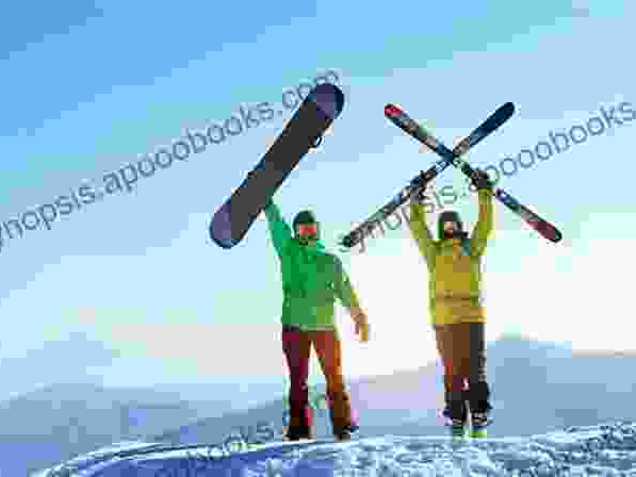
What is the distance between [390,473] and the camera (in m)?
6.57

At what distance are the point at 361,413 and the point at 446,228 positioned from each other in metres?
71.0

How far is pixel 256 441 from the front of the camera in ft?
27.5

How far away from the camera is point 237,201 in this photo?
9366 mm

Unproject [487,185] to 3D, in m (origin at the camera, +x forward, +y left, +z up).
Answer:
(9.37, -2.10, 0.65)

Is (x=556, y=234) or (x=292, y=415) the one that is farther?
(x=556, y=234)

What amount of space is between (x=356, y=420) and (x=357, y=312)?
128 cm

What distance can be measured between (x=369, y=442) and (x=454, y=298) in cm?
231

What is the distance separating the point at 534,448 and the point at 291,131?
4803 mm

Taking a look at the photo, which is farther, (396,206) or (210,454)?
(396,206)

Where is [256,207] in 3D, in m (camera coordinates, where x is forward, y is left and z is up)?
(9.28, 0.75, 0.38)

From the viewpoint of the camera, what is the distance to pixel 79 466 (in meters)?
8.03

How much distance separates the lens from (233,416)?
74559 millimetres

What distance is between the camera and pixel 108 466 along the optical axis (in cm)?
741

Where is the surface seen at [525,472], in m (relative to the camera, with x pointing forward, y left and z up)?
(6.56, -1.81, -2.03)

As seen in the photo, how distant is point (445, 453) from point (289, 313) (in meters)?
2.78

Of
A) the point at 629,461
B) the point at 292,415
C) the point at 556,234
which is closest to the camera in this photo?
the point at 629,461

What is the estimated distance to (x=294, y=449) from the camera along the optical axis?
23.7 feet

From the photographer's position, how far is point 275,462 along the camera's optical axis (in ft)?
22.5

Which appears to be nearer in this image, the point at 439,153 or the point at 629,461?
the point at 629,461

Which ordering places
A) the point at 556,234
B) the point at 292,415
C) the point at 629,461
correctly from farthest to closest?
the point at 556,234
the point at 292,415
the point at 629,461

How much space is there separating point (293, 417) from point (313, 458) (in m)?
1.90

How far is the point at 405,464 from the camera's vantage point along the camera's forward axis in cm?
676
